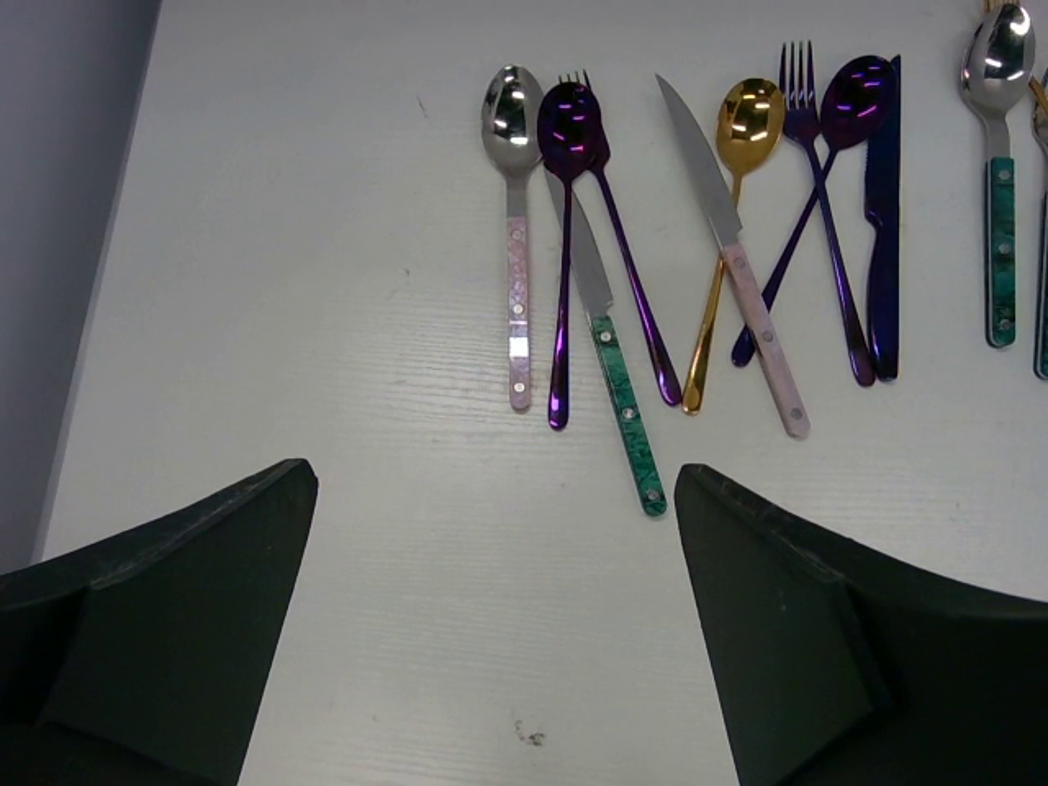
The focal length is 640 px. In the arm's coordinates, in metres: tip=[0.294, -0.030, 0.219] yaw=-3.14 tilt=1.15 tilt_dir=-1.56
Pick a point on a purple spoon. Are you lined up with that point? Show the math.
Purple spoon: at (567, 246)
Going straight down, the gripper lands at: (519, 535)
Offset right in the picture ≈ 0.027 m
Offset up in the picture ≈ 0.167 m
Picture right, in the arm's axes = (cos(yaw), sin(yaw)) = (cos(-3.14), sin(-3.14)) = (-1.000, -0.002)
Picture up, in the arm's axes = (-sin(yaw), cos(yaw)) = (0.002, -1.000)
Move = offset right × picture right + offset up × picture up = 0.027 × (-1.000, -0.002) + 0.167 × (0.002, -1.000) = (-0.027, -0.167) m
Target = tip + move = (0.294, -0.030) + (-0.027, -0.167) = (0.267, -0.197) m
Length of the move = √((-0.027)² + (-0.167)²) = 0.169 m
Lined up (within 0.02 m)? 0.169 ≥ 0.02, so no
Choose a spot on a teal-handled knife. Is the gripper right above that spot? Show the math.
Teal-handled knife: at (621, 385)
Going straight down, the gripper lands at: (519, 535)
Offset right in the picture ≈ 0.056 m
Offset up in the picture ≈ 0.081 m
Picture right, in the arm's axes = (cos(yaw), sin(yaw)) = (cos(-3.14), sin(-3.14)) = (-1.000, -0.002)
Picture up, in the arm's axes = (-sin(yaw), cos(yaw)) = (0.002, -1.000)
Move = offset right × picture right + offset up × picture up = 0.056 × (-1.000, -0.002) + 0.081 × (0.002, -1.000) = (-0.056, -0.081) m
Target = tip + move = (0.294, -0.030) + (-0.056, -0.081) = (0.238, -0.111) m
Length of the move = √((-0.056)² + (-0.081)²) = 0.098 m
Lined up (within 0.02 m)? 0.098 ≥ 0.02, so no
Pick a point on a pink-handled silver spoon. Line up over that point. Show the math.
Pink-handled silver spoon: at (516, 230)
Going straight down, the gripper lands at: (519, 535)
Offset right in the picture ≈ -0.003 m
Offset up in the picture ≈ 0.178 m
Picture right, in the arm's axes = (cos(yaw), sin(yaw)) = (cos(-3.14), sin(-3.14)) = (-1.000, -0.002)
Picture up, in the arm's axes = (-sin(yaw), cos(yaw)) = (0.002, -1.000)
Move = offset right × picture right + offset up × picture up = -0.003 × (-1.000, -0.002) + 0.178 × (0.002, -1.000) = (0.003, -0.178) m
Target = tip + move = (0.294, -0.030) + (0.003, -0.178) = (0.297, -0.208) m
Length of the move = √(0.003² + (-0.178)²) = 0.178 m
Lined up before the move (within 0.02 m)? 0.178 ≥ 0.02, so no
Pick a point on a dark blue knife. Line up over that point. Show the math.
Dark blue knife: at (885, 215)
Going straight down, the gripper lands at: (519, 535)
Offset right in the picture ≈ 0.214 m
Offset up in the picture ≈ 0.183 m
Picture right, in the arm's axes = (cos(yaw), sin(yaw)) = (cos(-3.14), sin(-3.14)) = (-1.000, -0.002)
Picture up, in the arm's axes = (-sin(yaw), cos(yaw)) = (0.002, -1.000)
Move = offset right × picture right + offset up × picture up = 0.214 × (-1.000, -0.002) + 0.183 × (0.002, -1.000) = (-0.214, -0.183) m
Target = tip + move = (0.294, -0.030) + (-0.214, -0.183) = (0.080, -0.213) m
Length of the move = √((-0.214)² + (-0.183)²) = 0.282 m
Lined up before the move (within 0.02 m)? 0.282 ≥ 0.02, so no
